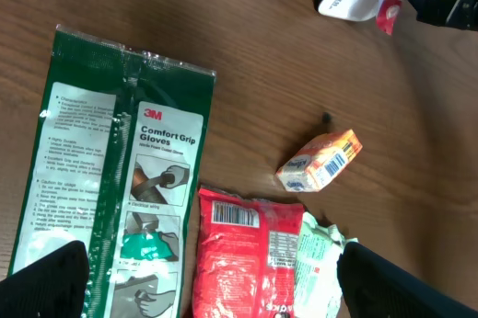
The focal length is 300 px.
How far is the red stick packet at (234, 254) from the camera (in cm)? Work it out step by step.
Actual size ≈ 9.0 cm
Edges: (198, 252), (295, 258)
Size in pixels = √((295 − 198)² + (258 − 252)²) = 97 px
Depth = focal length × actual size / size in pixels = 300 × 9.0 / 97 = 27.8 cm
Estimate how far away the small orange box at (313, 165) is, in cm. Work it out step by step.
Actual size ≈ 8.6 cm
Edges: (287, 190), (352, 131)
Size in pixels = √((352 − 287)² + (190 − 131)²) = 88 px
Depth = focal length × actual size / size in pixels = 300 × 8.6 / 88 = 29.3 cm
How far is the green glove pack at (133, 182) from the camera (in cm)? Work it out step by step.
Actual size ≈ 13.2 cm
Edges: (31, 163), (192, 194)
Size in pixels = √((192 − 31)² + (194 − 163)²) = 164 px
Depth = focal length × actual size / size in pixels = 300 × 13.2 / 164 = 24.1 cm
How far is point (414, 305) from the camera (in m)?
0.060
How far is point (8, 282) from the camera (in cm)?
6.7
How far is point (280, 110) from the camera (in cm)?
32.8
